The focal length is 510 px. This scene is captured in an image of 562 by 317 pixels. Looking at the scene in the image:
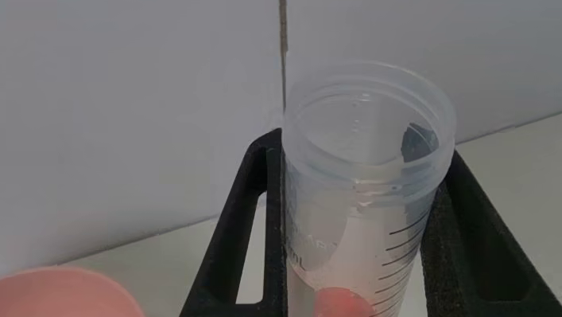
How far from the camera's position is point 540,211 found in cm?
45.3

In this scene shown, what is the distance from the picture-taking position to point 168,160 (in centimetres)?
40.7

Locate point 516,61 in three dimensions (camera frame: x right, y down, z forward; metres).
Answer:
(0.228, -0.093, 0.483)

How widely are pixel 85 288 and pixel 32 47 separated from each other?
0.154 metres

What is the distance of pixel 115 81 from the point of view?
34.9 cm

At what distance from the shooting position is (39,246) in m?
0.413

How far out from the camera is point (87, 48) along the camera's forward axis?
12.92 inches

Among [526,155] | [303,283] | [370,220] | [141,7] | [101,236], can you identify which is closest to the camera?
[370,220]

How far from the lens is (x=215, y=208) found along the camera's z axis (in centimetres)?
46.0

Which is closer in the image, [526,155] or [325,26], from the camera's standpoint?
[325,26]

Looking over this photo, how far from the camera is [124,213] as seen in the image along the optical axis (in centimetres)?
42.5

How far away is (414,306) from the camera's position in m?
0.392

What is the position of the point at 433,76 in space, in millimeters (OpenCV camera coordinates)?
(138, -74, 455)

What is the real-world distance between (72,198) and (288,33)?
205mm

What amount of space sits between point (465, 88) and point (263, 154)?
40.9cm

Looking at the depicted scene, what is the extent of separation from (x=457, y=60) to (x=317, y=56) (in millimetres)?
142

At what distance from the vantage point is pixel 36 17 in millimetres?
305

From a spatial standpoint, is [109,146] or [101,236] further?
[101,236]

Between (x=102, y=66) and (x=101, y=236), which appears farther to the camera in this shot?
(x=101, y=236)

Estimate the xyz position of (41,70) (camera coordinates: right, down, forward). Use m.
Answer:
(-0.149, -0.055, 0.326)

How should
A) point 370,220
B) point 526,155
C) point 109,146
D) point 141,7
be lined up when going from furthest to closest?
point 526,155 > point 109,146 > point 141,7 > point 370,220

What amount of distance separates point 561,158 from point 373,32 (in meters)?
0.253

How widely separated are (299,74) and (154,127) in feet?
0.384
